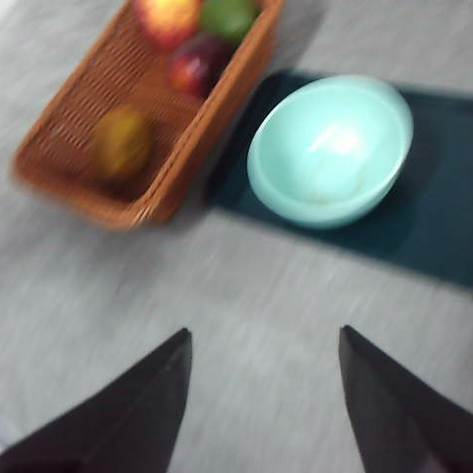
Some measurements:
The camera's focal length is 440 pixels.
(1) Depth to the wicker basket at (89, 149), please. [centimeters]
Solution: ~49.4 centimeters
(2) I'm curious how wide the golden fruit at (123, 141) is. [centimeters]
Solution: ~5.7 centimeters
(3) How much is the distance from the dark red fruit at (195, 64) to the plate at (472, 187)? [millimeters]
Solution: ~269 millimeters
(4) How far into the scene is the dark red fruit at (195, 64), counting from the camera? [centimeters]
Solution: ~42.1 centimeters
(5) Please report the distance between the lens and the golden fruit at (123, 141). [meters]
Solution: ~0.434 meters
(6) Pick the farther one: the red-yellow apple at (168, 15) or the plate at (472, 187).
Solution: the red-yellow apple
